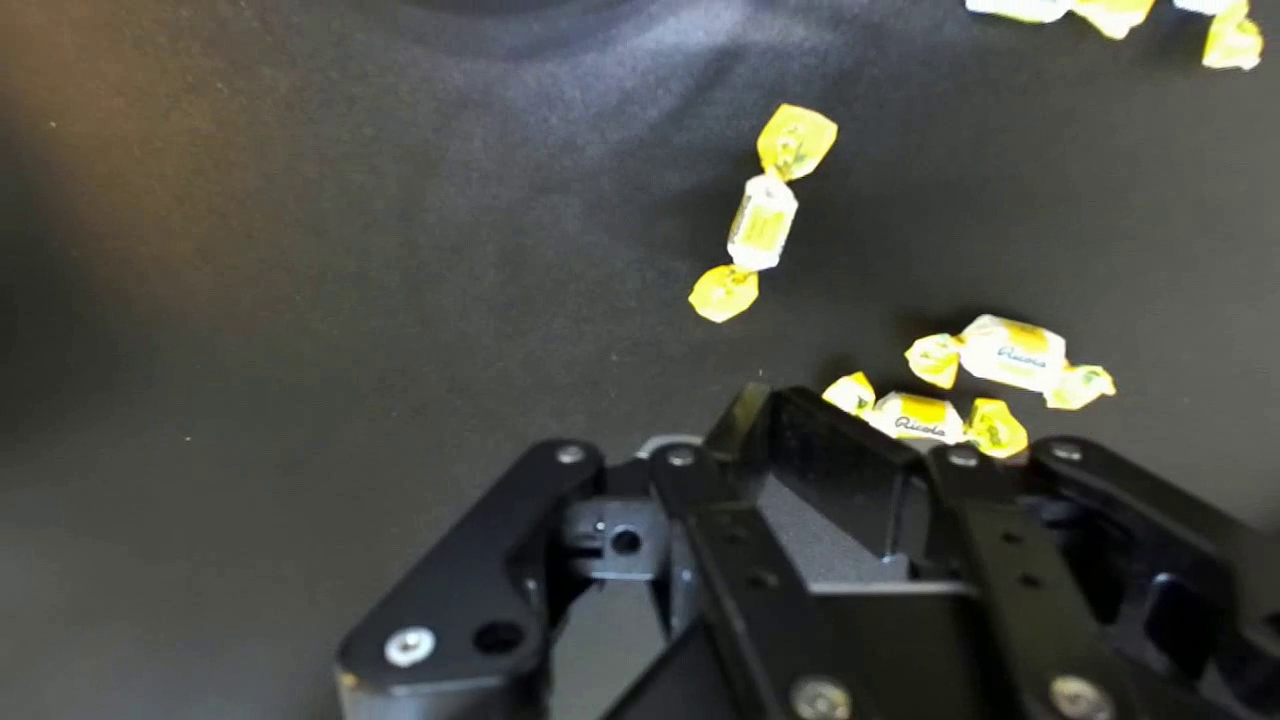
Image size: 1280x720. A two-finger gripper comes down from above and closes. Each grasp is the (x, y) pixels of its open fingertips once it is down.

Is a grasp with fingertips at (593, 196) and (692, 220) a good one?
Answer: No

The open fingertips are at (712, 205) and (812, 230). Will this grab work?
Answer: Yes

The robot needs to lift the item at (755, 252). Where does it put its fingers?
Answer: [[695, 199], [817, 257]]

